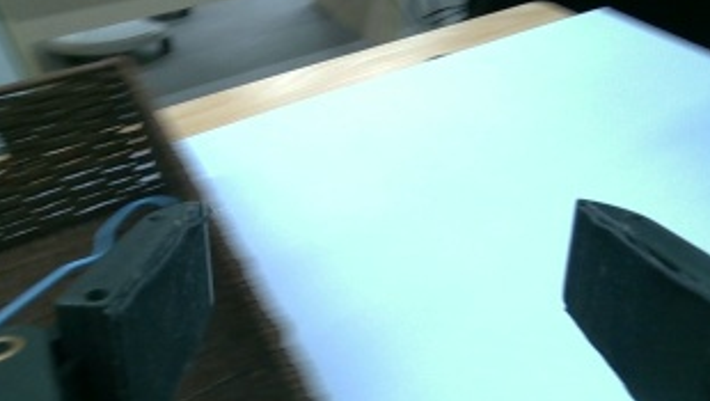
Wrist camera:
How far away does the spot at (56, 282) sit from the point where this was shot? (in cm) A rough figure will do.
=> Approximately 33 cm.
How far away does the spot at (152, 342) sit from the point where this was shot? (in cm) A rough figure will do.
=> Approximately 7 cm.
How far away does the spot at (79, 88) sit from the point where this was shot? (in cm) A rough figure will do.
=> Approximately 32 cm.
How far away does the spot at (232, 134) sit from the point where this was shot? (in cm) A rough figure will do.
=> Approximately 47 cm.
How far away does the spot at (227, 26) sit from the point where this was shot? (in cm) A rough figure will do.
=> Approximately 198 cm.
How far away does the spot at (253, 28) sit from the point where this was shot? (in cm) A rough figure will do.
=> Approximately 197 cm.
